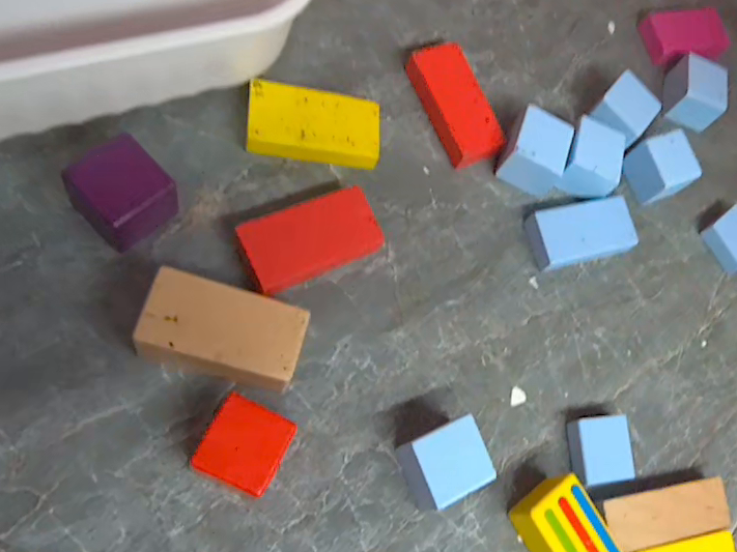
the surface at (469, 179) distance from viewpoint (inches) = 14.9
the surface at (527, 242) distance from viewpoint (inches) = 14.7
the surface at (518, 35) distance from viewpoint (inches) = 16.3
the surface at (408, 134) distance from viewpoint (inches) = 14.9
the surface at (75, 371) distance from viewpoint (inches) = 12.4
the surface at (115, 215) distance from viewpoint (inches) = 12.1
